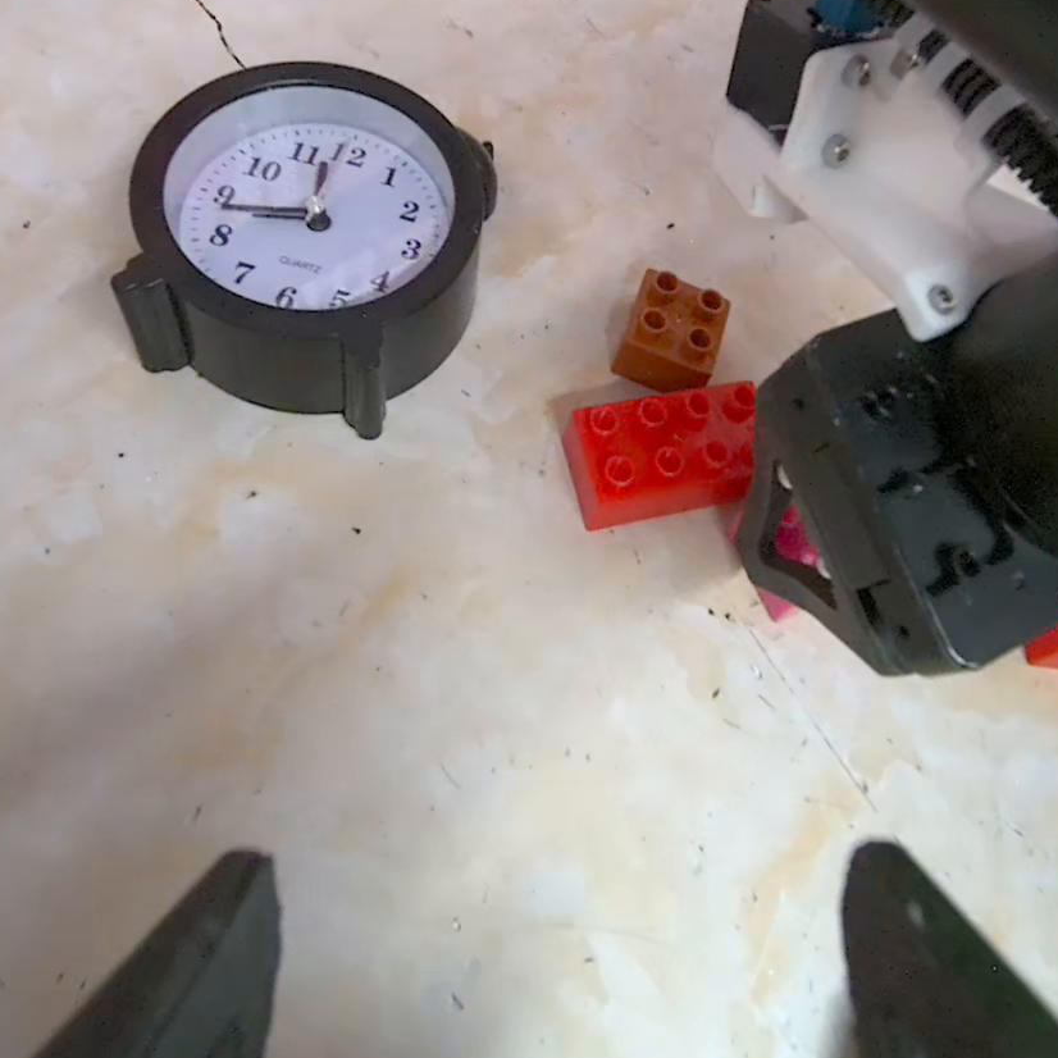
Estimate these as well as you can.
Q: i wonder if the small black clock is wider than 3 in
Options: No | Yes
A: Yes
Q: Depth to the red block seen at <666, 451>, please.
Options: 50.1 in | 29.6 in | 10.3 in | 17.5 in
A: 10.3 in
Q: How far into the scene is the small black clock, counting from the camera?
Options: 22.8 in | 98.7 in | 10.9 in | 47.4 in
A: 10.9 in
